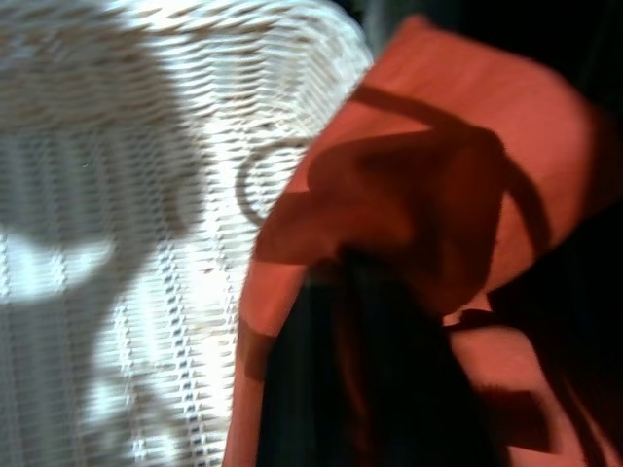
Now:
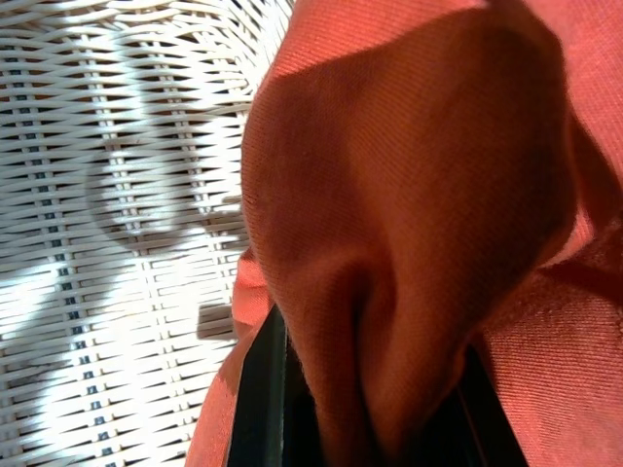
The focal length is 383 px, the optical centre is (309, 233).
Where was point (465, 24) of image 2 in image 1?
[452, 203]
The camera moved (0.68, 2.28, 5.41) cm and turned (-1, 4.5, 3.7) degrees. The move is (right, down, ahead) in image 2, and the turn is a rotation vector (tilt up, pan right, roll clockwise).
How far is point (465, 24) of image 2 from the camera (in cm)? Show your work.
Match in image 1: (452, 203)
Lens distortion: small
Corrected for the turn = (452, 203) rotated by (1, -4.5, -3.7) degrees = (416, 189)
Shift in y = 189 - 24 = 165 px
Pixels from centre = 189 - 233 = -44 px
Depth = (focal length * move down - pixels from centre * move ahead) / shift = (383 * 2.28 - (-44) * 5.41) / 165 = (873.24 - (-238.04)) / 165 = 1111.28 / 165 = 6.7 cm
